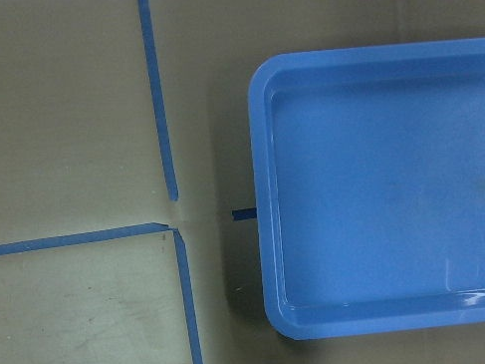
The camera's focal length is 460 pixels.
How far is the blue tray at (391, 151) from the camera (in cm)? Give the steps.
Physical size ~ 26.6 cm
Opposite edges: (388, 46), (410, 328)
Size in pixels = sqrt((410 - 388)**2 + (328 - 46)**2) = 283 px
Depth = focal length * physical size / size in pixels = 460 * 26.6 / 283 = 43.2 cm
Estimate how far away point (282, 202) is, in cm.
46.2
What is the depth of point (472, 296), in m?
0.469
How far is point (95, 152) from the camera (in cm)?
45.3
